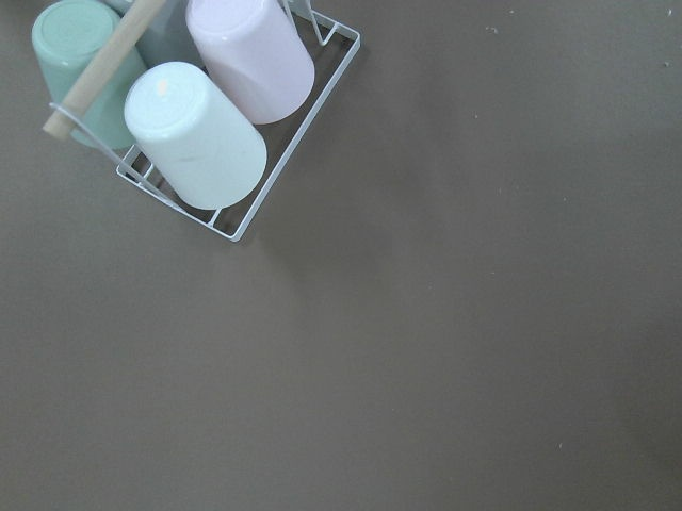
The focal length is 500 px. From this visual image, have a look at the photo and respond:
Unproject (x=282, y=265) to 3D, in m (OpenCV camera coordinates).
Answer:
(-0.052, 0.006, 0.437)

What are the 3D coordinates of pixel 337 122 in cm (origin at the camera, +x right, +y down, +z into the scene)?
(-0.4, -12.6, 46.2)

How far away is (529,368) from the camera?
405mm

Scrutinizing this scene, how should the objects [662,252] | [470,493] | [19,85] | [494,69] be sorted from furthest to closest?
[19,85] > [494,69] > [662,252] > [470,493]

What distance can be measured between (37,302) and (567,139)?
1.632 ft

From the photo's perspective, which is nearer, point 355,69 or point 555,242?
point 555,242

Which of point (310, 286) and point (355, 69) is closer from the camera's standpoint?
point (310, 286)

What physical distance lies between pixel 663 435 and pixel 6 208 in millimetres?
604

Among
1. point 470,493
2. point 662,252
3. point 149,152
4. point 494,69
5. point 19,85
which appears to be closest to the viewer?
point 149,152

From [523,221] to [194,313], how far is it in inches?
11.72

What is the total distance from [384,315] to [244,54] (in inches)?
9.04

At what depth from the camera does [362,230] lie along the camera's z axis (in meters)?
0.439

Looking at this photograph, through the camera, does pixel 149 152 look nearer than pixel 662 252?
Yes

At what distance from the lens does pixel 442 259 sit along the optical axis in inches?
16.88

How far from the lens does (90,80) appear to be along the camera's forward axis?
295mm

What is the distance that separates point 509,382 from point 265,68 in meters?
0.305

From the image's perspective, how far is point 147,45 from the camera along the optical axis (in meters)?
0.352

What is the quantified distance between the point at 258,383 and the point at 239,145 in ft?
0.656

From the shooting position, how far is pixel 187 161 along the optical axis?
31.5cm

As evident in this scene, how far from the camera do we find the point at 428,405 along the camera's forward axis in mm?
404

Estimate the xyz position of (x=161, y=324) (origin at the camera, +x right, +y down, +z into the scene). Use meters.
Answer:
(-0.157, 0.058, 0.433)

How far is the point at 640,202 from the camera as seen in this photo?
42.7 centimetres

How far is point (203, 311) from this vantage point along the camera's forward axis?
0.433 metres
